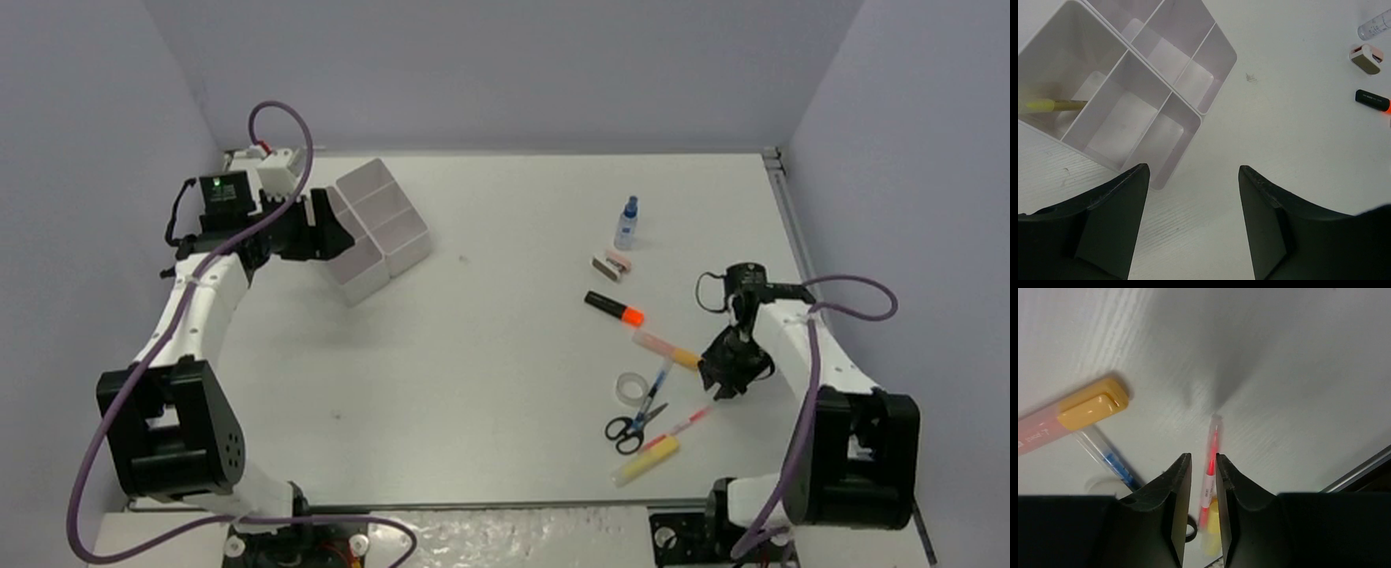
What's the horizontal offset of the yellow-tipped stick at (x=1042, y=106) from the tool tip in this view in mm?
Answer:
125 mm left
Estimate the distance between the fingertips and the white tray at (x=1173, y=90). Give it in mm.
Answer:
104 mm
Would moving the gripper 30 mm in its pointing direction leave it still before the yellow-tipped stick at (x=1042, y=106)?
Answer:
yes
